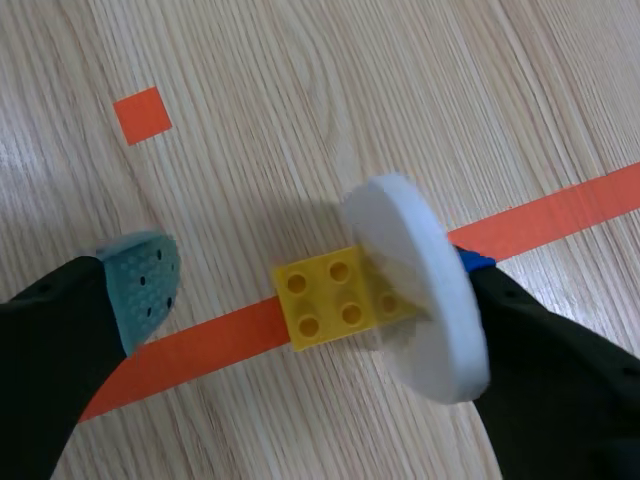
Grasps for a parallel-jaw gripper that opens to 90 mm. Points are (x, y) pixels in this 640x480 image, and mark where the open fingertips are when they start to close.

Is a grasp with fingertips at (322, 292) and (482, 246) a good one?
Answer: Yes

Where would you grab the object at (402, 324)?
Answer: [[329, 161], [482, 401]]

